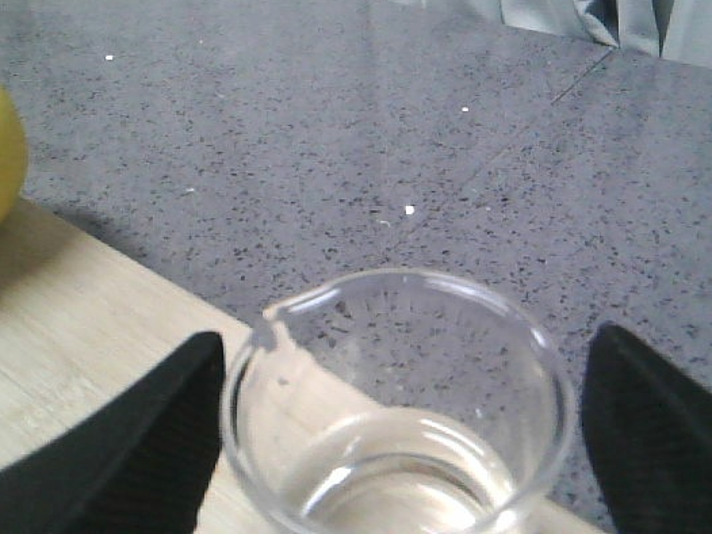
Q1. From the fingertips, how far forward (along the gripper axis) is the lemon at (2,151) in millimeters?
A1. 88 millimeters

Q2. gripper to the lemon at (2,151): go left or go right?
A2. Left

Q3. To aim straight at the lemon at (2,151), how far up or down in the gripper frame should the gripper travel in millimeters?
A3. 15 millimeters up

